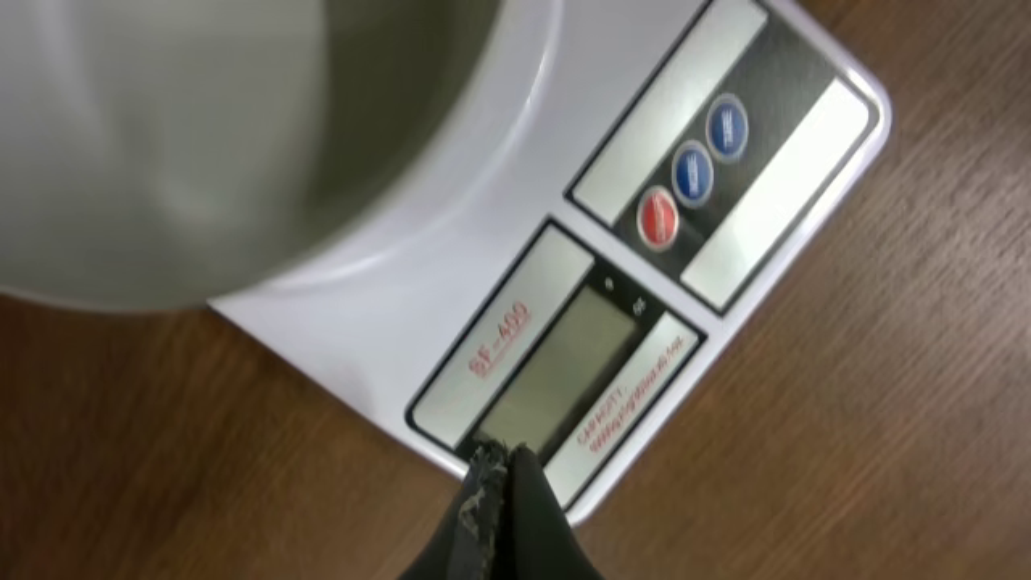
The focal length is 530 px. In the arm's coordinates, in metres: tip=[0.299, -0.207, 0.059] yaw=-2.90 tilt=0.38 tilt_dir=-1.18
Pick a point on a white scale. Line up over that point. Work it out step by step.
White scale: pixel (521, 314)
Going straight down, the gripper lands at: (524, 400)
Offset right in the image ≈ 0.000 m
Offset up in the image ≈ 0.024 m
Image right, in the arm's axes = (cos(yaw), sin(yaw)) = (cos(-2.90), sin(-2.90)) = (-0.971, -0.239)
Image up, in the arm's axes = (-sin(yaw), cos(yaw)) = (0.239, -0.971)
Move = offset right × image right + offset up × image up = 0.000 × (-0.971, -0.239) + 0.024 × (0.239, -0.971) = (0.006, -0.023) m
Target = tip + move = (0.299, -0.207) + (0.006, -0.023) = (0.305, -0.230) m
Distance to move = √(0.006² + (-0.023)²) = 0.024 m
Lined up before moving (within 0.02 m)? 0.024 ≥ 0.02, so no
